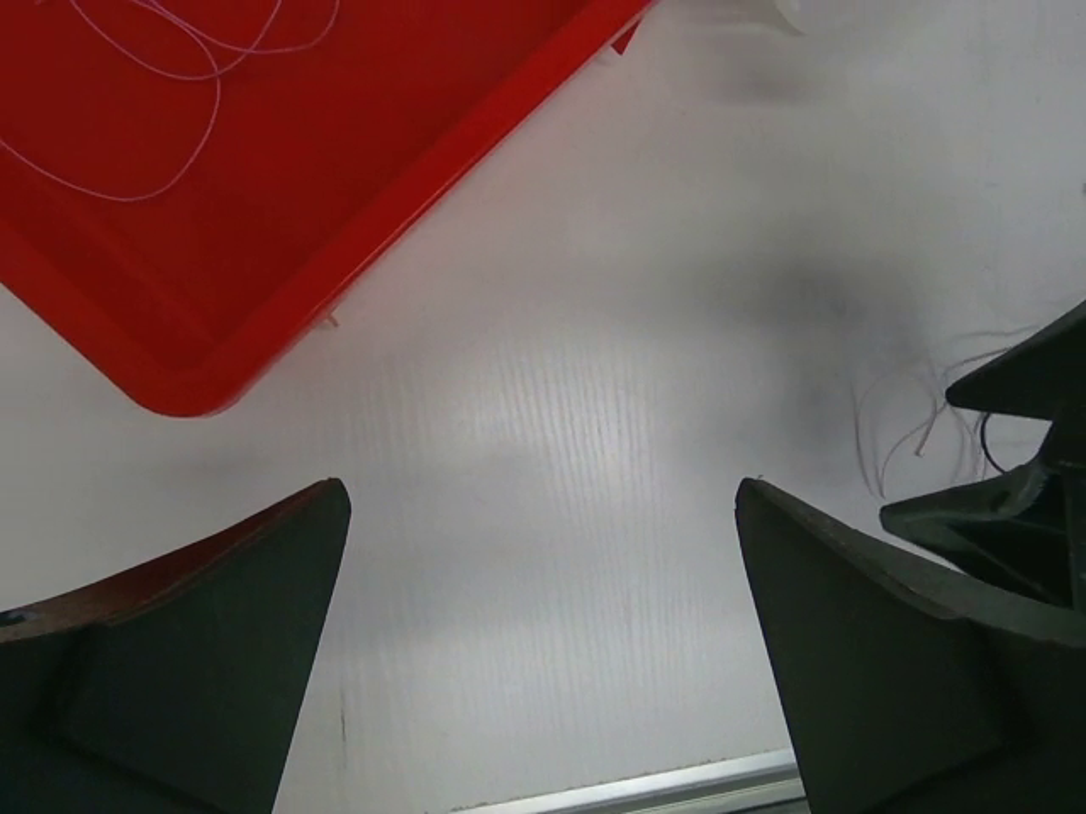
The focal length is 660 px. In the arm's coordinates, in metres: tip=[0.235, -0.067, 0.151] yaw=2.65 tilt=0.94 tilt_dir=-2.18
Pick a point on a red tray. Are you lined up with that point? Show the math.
Red tray: pixel (182, 289)
Where the gripper would land, going straight down: (464, 475)
Error right in the image ≈ -0.114 m
Error up in the image ≈ 0.077 m
Image right, in the arm's axes = (cos(yaw), sin(yaw)) = (cos(2.65), sin(2.65)) = (-0.882, 0.472)
Image up, in the arm's axes = (-sin(yaw), cos(yaw)) = (-0.472, -0.882)
Move = error right · image right + error up · image up = -0.114 · (-0.882, 0.472) + 0.077 · (-0.472, -0.882) = (0.064, -0.122) m
Target = tip + move = (0.235, -0.067) + (0.064, -0.122) = (0.299, -0.189) m
Length of the move = √(0.064² + (-0.122)²) = 0.138 m
Lined up (within 0.02 m)? 0.138 ≥ 0.02, so no
